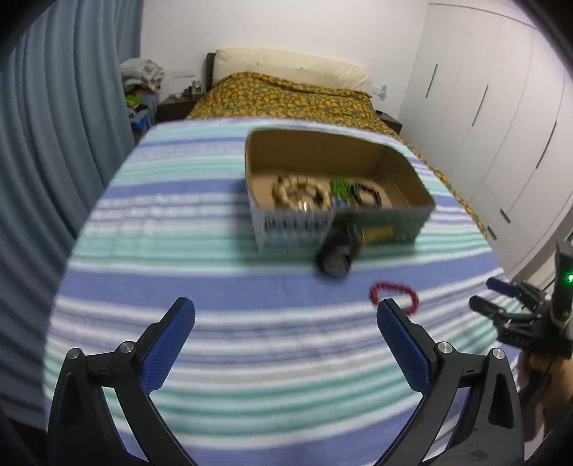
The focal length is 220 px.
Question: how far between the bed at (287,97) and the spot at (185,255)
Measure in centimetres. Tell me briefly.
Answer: Roughly 195.4cm.

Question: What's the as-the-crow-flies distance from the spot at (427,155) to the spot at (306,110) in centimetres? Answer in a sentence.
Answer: That's roughly 147.1cm.

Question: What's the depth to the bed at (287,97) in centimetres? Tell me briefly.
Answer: 172.1cm from the camera.

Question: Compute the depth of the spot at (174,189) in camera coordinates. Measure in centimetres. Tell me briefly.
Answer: Somewhere near 35.1cm.

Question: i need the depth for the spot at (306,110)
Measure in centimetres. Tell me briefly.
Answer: 169.0cm.

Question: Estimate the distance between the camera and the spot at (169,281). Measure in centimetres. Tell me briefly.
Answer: Roughly 24.1cm.

